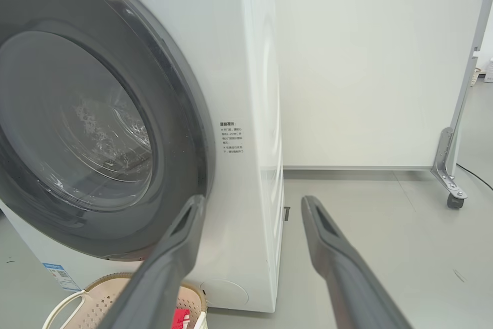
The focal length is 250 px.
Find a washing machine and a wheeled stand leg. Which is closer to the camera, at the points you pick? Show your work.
Washing machine: pixel (77, 97), depth ≈ 38.2 cm
Wheeled stand leg: pixel (456, 198), depth ≈ 76.6 cm
Depths: 38.2 < 76.6
Answer: washing machine
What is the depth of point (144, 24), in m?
0.262
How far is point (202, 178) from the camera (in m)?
0.334
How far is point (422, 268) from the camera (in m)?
0.615
